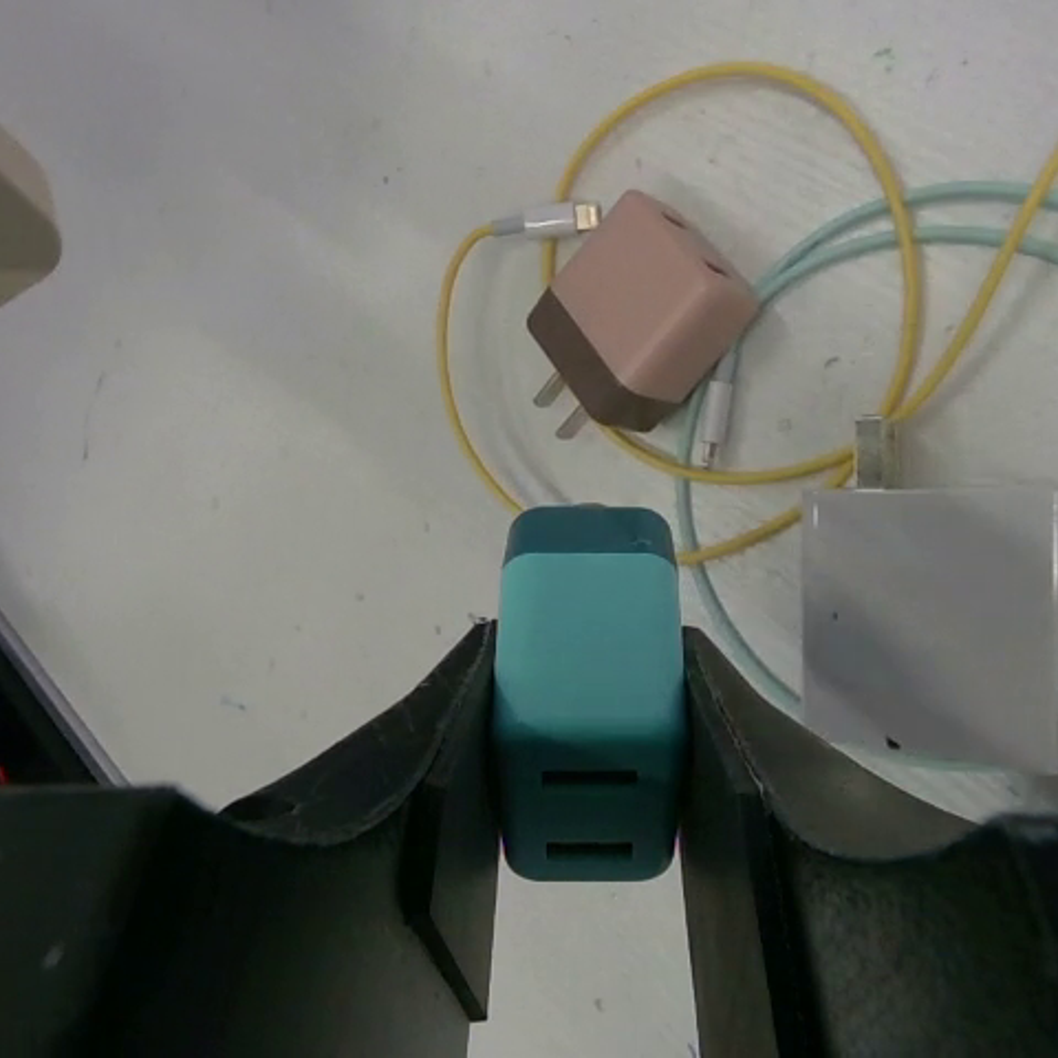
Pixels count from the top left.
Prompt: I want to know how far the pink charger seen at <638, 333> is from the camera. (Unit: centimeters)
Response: 20.4 cm.

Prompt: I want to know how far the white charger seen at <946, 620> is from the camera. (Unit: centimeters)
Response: 17.2 cm.

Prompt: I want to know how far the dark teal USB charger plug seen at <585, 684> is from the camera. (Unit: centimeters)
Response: 11.1 cm.

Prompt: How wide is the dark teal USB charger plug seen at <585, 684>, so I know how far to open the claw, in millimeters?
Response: 25 mm.

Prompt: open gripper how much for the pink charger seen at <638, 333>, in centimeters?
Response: 4.4 cm.

